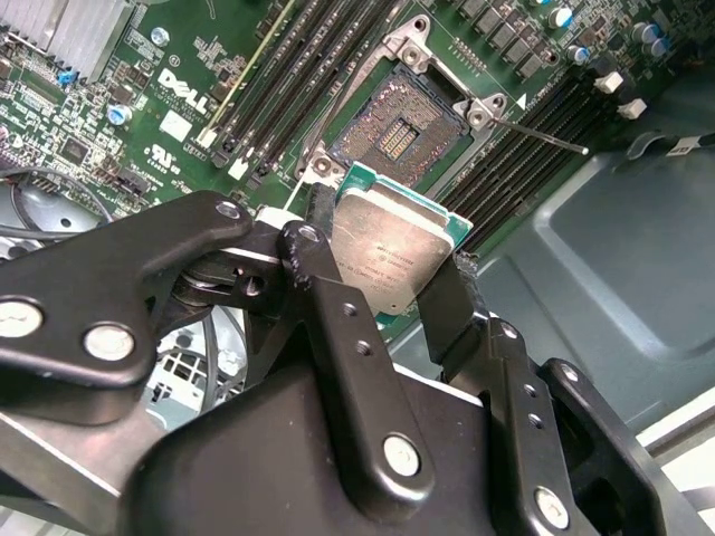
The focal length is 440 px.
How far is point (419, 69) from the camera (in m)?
0.217
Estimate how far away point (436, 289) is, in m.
0.148
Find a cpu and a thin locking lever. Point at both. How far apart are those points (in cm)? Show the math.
Cpu: at (392, 249), depth ≈ 14.4 cm
Thin locking lever: at (546, 136), depth ≈ 23.9 cm
Gap across the image ≈ 11.3 cm
Depth gap = 23.9 - 14.4 = 9.5 cm
Distance = sqrt(gap across the image^2 + depth gap^2) = sqrt(11.3^2 + 9.5^2) = 14.8 cm
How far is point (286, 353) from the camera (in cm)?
9.5
